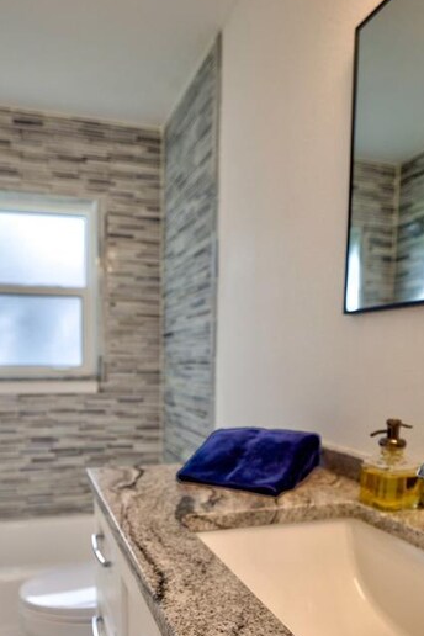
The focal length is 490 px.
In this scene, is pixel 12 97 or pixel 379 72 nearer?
pixel 379 72

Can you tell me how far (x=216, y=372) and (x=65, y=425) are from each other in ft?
3.41

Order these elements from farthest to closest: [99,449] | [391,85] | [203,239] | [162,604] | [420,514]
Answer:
[99,449], [203,239], [391,85], [420,514], [162,604]

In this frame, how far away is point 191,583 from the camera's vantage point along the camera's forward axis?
560 mm

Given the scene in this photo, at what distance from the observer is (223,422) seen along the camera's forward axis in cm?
181

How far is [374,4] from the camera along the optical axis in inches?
48.0

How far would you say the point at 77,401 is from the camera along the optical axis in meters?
2.53

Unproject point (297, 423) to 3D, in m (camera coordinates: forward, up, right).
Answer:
(1.34, -0.30, 0.23)

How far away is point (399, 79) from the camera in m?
1.11

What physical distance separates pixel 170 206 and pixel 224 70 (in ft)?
2.47

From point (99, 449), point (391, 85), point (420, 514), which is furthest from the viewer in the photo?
point (99, 449)

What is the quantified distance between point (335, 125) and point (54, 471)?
2030 millimetres

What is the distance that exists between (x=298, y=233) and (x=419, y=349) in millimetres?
559

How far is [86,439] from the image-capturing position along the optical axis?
99.4 inches

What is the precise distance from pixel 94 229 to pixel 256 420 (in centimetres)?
157

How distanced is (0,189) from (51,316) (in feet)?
2.13

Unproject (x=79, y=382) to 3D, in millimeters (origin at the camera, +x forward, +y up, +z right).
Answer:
(2547, -356, -707)

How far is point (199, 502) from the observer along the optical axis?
2.88 ft

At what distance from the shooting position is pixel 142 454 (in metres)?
2.63

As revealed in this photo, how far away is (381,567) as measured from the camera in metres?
0.77

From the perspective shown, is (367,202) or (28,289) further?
(28,289)

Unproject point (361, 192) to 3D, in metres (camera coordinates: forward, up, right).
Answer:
(1.17, 0.25, 0.32)
